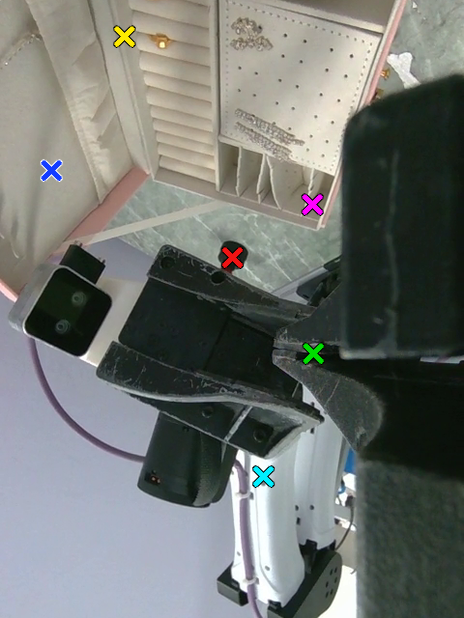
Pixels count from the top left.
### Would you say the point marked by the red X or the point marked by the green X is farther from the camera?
point marked by the red X

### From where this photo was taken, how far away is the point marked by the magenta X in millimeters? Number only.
374

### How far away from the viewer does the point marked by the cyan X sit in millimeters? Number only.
373

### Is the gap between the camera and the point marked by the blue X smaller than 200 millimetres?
no

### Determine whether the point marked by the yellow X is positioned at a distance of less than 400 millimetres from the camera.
yes

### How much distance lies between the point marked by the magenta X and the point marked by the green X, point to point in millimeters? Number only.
294

